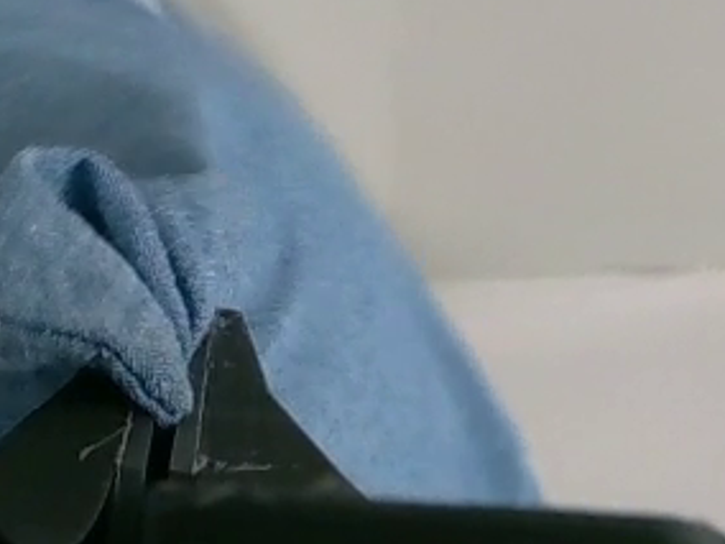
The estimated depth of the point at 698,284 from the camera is 1.14 m.
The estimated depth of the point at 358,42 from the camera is 0.77 m.
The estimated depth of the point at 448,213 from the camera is 1.05 m.
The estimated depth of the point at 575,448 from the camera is 1.11 m.
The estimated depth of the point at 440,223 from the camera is 1.08 m.
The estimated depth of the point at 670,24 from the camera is 0.73 m.
